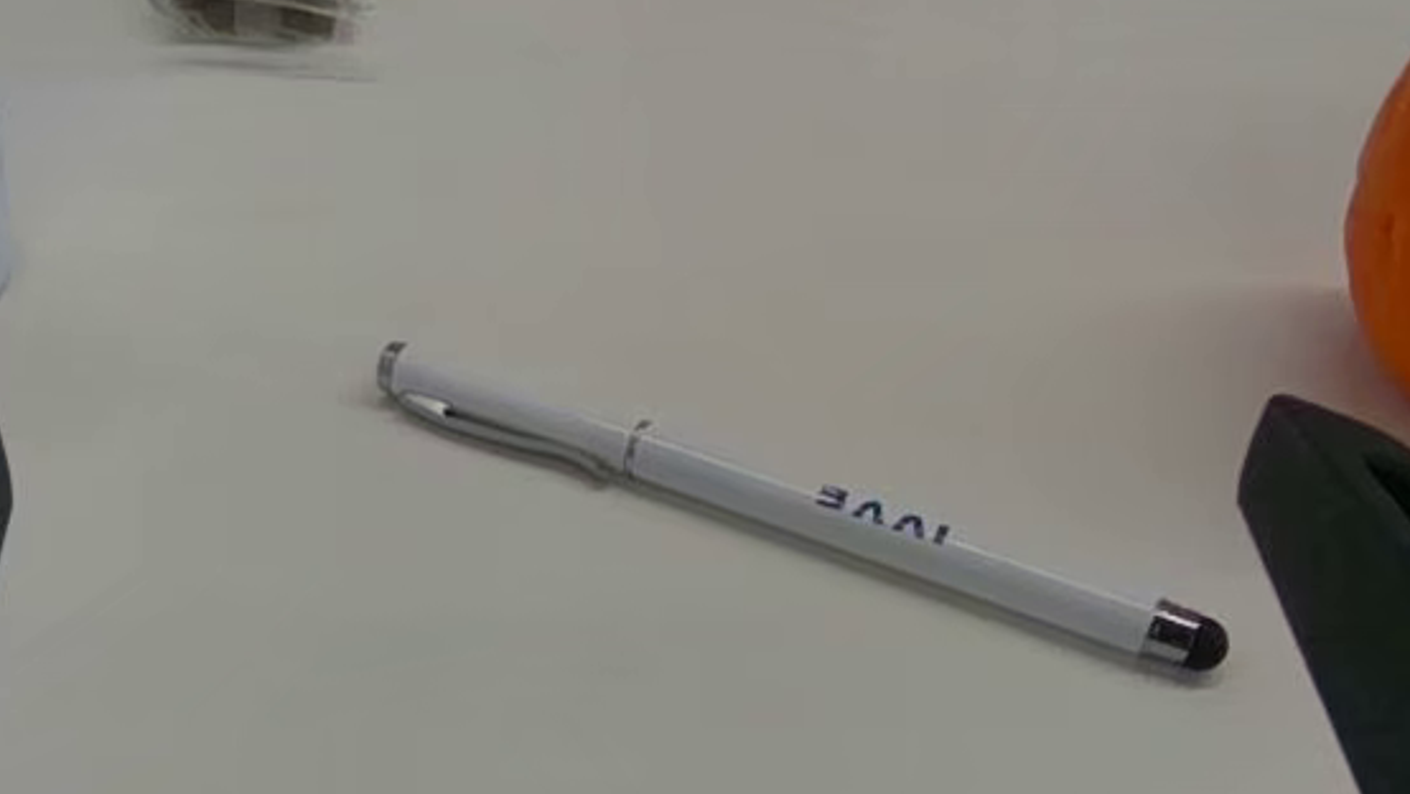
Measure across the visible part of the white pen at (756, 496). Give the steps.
Physical size ≈ 13.6 cm
Endpoints: (378, 372), (1224, 650)
Apparent size = √((1224 − 378)² + (650 − 372)²) = 891 px
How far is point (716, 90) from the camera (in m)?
0.356
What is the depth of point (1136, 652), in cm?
23.1
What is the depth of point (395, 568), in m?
0.247
